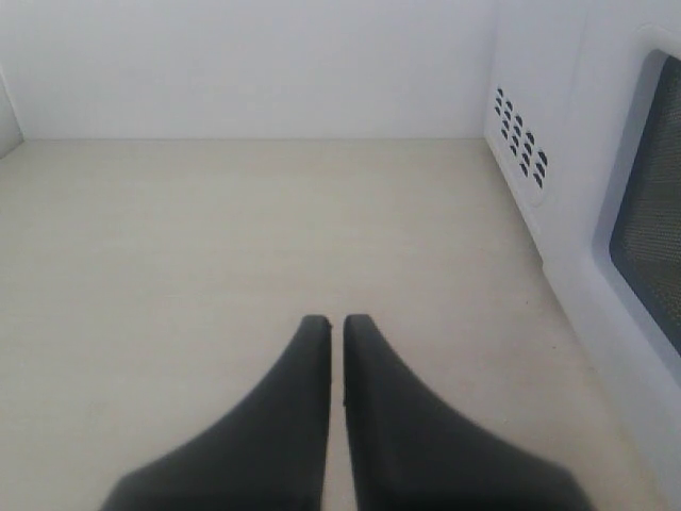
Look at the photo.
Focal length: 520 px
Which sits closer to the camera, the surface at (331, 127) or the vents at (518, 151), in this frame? The vents at (518, 151)
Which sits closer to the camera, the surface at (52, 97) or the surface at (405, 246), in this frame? The surface at (405, 246)
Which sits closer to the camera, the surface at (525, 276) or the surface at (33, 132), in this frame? The surface at (525, 276)
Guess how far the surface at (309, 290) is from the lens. Approx. 41.0 centimetres
